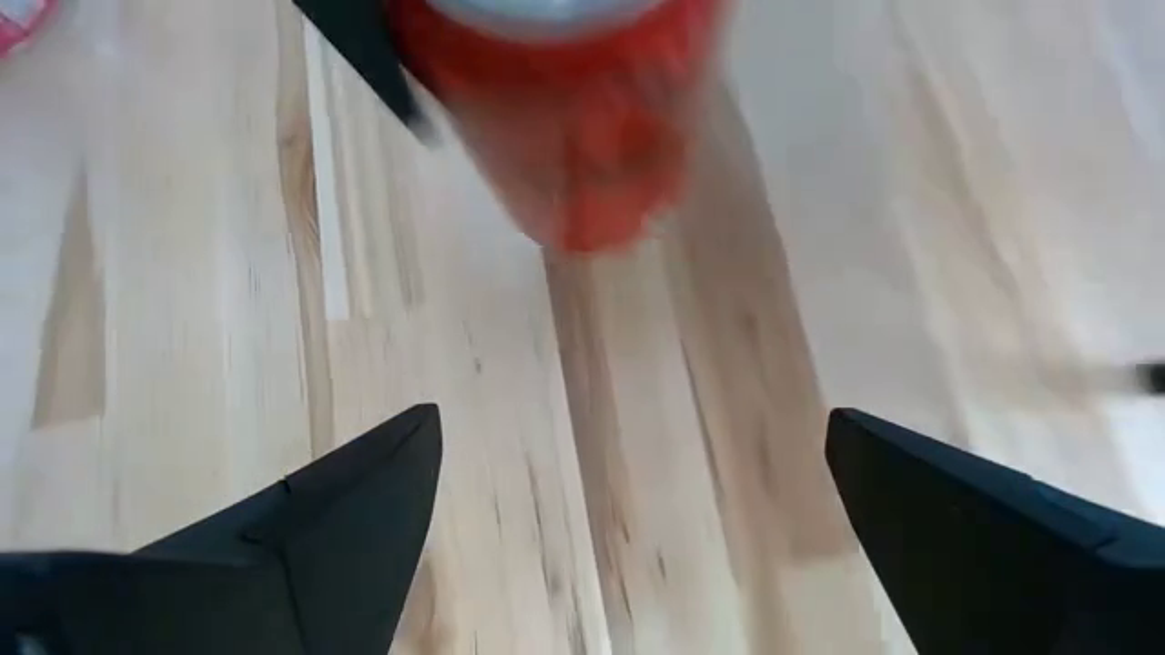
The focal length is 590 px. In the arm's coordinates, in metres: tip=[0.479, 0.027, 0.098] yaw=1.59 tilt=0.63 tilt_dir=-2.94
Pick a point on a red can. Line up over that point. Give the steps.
Red can: pixel (565, 88)
Where the gripper would land: (663, 452)
Error right in the picture: about -0.011 m
Error up in the picture: about 0.049 m
Picture right, in the arm's axes = (cos(yaw), sin(yaw)) = (cos(1.59), sin(1.59)) = (-0.019, 1.000)
Picture up, in the arm's axes = (-sin(yaw), cos(yaw)) = (-1.000, -0.019)
Move = error right * picture right + error up * picture up = -0.011 * (-0.019, 1.000) + 0.049 * (-1.000, -0.019) = (-0.049, -0.012) m
New position = tip + move = (0.479, 0.027) + (-0.049, -0.012) = (0.430, 0.015) m
Length of the move = sqrt((-0.049)^2 + (-0.012)^2) = 0.050 m
Lined up before moving (within 0.02 m)? 0.050 >= 0.02, so no
